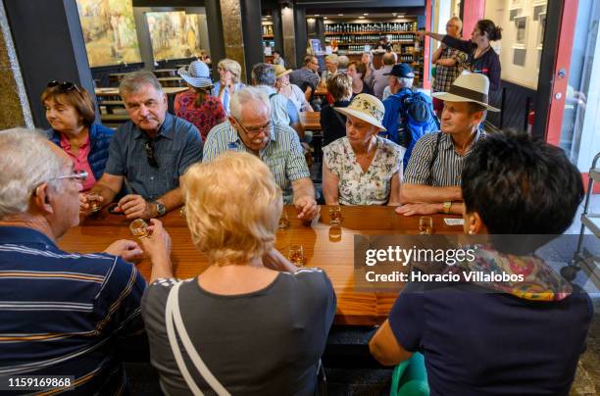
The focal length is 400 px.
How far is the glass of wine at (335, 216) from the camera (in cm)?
198.3
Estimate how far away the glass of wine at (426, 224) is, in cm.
179.3
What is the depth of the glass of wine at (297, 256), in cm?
163.2
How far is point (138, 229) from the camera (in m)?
1.917
